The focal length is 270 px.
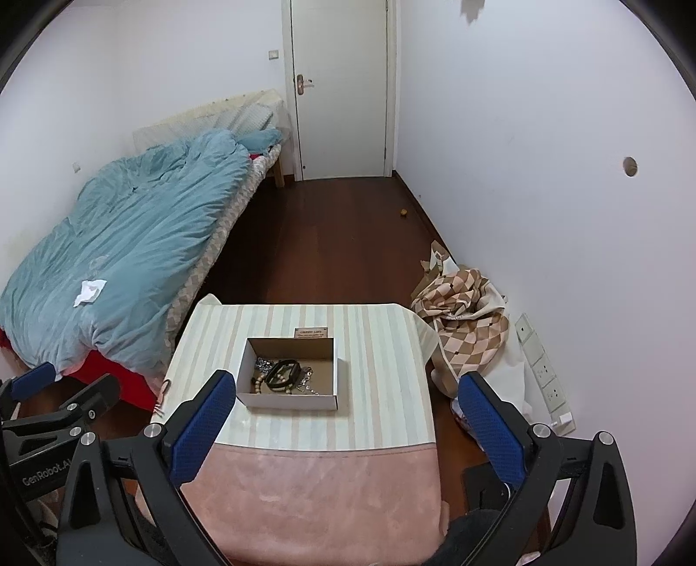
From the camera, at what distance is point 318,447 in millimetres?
414

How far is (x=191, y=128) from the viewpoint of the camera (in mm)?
1721

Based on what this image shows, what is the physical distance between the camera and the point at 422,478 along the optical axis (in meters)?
0.365

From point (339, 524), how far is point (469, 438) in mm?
667

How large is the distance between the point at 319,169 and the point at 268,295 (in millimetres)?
1581

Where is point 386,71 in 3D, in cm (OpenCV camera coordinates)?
(33.6, -189.6, 166.3)

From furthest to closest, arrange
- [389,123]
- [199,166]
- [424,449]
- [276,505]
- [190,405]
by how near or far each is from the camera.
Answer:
[389,123]
[199,166]
[424,449]
[276,505]
[190,405]

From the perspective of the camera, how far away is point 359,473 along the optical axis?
0.380 meters

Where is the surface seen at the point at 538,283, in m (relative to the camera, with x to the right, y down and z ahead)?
(0.612, -0.040, 0.696)

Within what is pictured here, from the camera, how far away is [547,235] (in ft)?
2.046

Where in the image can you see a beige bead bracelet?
(257, 382)

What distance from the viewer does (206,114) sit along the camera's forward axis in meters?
1.693

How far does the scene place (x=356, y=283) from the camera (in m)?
1.375

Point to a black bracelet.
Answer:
[283,373]

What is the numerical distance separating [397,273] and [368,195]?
0.995 m

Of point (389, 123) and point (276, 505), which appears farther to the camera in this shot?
point (389, 123)

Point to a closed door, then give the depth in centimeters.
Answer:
(339, 87), 176.9 centimeters

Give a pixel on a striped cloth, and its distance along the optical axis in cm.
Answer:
[383, 370], 52.3 cm

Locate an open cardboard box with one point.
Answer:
[333, 370]

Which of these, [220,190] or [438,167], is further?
[438,167]

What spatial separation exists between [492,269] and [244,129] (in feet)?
6.925

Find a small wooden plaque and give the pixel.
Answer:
(311, 332)

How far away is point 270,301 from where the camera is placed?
4.255ft
